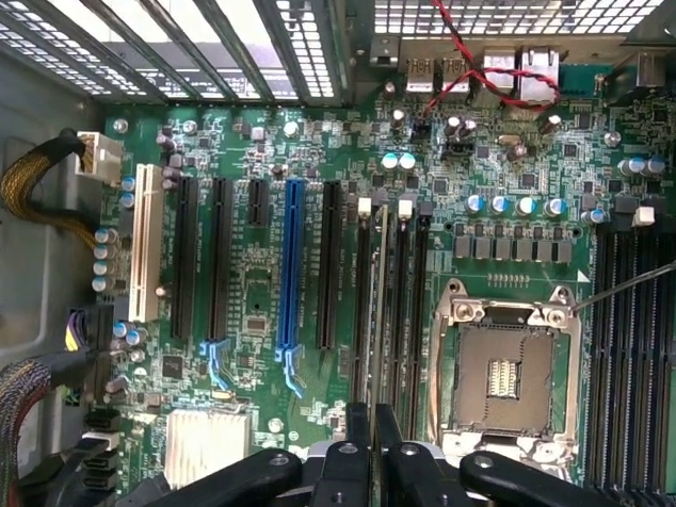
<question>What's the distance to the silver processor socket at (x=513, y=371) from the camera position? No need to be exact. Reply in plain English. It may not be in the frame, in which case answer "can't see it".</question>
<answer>The silver processor socket at (x=513, y=371) is at a depth of 22 cm.</answer>
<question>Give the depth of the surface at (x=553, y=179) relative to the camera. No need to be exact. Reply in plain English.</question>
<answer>The distance between the camera and the surface at (x=553, y=179) comes out to 22 cm.</answer>
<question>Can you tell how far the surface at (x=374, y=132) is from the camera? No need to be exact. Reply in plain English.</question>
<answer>From the viewpoint of this photo, the surface at (x=374, y=132) is 23 cm away.</answer>
